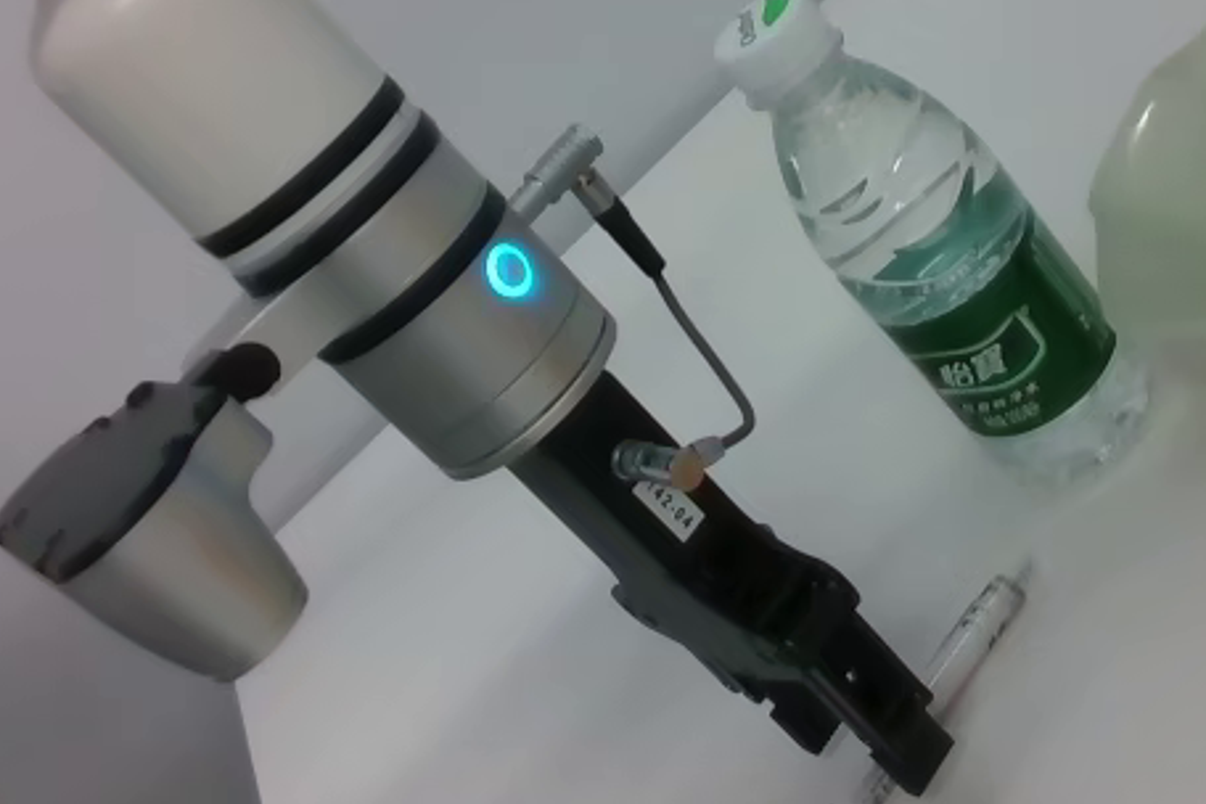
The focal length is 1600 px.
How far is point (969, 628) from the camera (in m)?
0.47
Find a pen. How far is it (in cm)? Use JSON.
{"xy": [969, 638], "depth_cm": 47.1}
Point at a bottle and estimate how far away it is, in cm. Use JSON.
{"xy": [953, 289], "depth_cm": 45.9}
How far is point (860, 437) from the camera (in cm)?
59.1
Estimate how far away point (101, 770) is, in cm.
85.0
